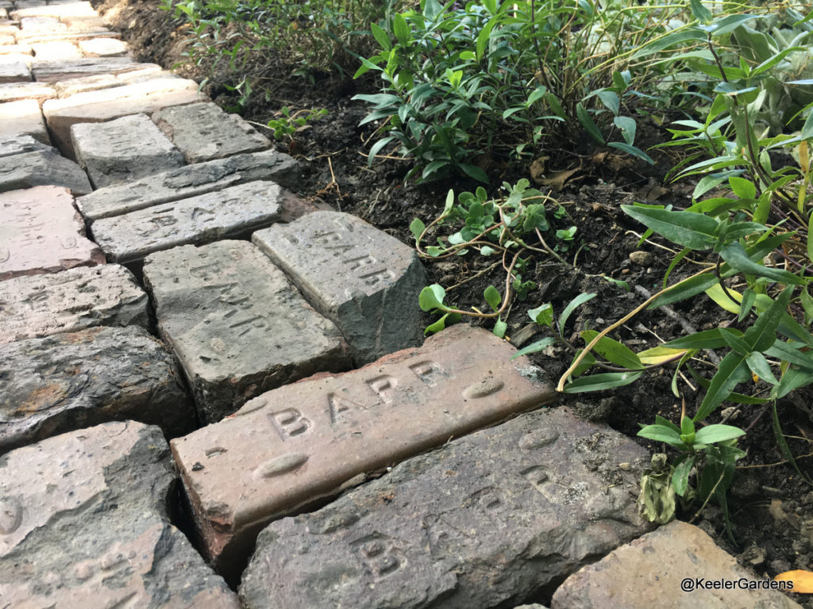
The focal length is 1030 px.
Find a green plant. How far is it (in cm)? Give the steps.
Position in the image: (294, 121)
Opposite edges: (270, 128), (326, 109)
Apparent span = sqrt((326 - 270)**2 + (128 - 109)**2) = 59 px
Physical span ~ 6.9 cm
Distance from the camera = focal length * physical span / apparent span = 1030 * 6.9 / 59 = 120.5 cm
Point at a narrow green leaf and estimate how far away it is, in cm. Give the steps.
Position in the image: (602, 381)
Opposite edges: (564, 388), (642, 373)
Apparent span = sqrt((642 - 564)**2 + (388 - 373)**2) = 79 px
Physical span ~ 5.2 cm
Distance from the camera = focal length * physical span / apparent span = 1030 * 5.2 / 79 = 67.8 cm
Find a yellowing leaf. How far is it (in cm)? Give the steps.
Position in the image: (660, 356)
Opposite edges: (638, 358), (687, 350)
Apparent span = sqrt((687 - 638)**2 + (358 - 350)**2) = 50 px
Physical span ~ 3.3 cm
Distance from the camera = focal length * physical span / apparent span = 1030 * 3.3 / 50 = 68.0 cm
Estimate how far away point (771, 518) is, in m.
0.619
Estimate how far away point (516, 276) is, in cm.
83.0
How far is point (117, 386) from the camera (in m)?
0.736
